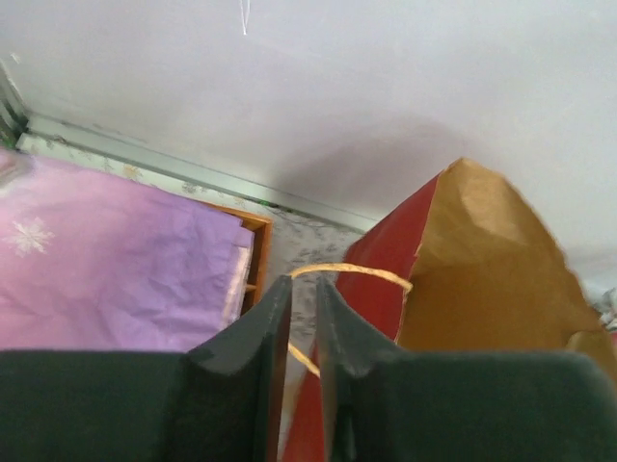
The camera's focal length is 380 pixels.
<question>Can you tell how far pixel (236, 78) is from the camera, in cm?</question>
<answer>About 34 cm</answer>
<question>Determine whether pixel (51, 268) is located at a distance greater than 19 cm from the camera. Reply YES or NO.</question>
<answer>YES</answer>
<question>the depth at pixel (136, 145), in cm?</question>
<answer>About 48 cm</answer>
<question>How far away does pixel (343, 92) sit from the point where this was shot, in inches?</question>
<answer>About 13 in</answer>
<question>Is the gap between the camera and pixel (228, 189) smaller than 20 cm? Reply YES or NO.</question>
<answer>NO</answer>
